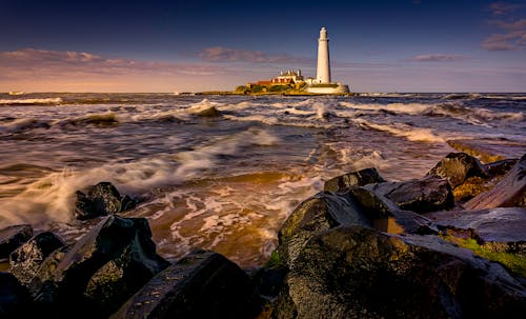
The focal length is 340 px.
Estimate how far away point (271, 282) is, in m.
2.527
